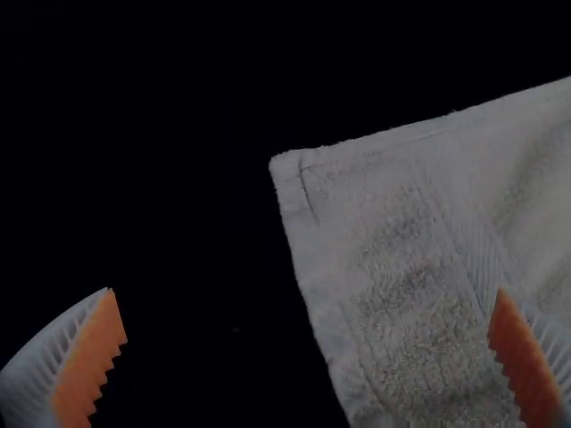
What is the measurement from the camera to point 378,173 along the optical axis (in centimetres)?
21.5

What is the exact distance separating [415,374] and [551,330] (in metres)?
0.087

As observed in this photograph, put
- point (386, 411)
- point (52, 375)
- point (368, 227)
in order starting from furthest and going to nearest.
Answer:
point (368, 227) → point (386, 411) → point (52, 375)

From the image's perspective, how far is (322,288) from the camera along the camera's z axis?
7.54 inches

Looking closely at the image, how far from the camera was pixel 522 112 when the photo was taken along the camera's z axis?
0.236 metres

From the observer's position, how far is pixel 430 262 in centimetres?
20.0

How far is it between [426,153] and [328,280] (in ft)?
0.254

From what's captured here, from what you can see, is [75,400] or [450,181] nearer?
[75,400]

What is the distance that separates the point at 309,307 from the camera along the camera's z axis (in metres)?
0.188

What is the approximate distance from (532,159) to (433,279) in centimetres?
8.8

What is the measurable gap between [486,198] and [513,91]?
7.5 centimetres

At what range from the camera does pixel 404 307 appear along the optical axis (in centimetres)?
19.1

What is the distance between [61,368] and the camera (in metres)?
0.088

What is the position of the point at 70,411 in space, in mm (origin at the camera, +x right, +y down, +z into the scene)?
(-52, 40, 86)

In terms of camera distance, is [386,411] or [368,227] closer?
[386,411]

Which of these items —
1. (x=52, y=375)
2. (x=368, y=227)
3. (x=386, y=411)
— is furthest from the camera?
(x=368, y=227)

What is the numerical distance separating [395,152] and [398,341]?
86 millimetres

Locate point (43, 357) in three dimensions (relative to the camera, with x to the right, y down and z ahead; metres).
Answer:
(-0.059, 0.030, 0.089)

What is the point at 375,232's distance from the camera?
20.4 cm

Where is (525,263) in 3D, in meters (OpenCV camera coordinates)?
(0.096, 0.018, 0.203)

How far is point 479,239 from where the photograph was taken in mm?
206

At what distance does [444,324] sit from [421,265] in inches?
1.05
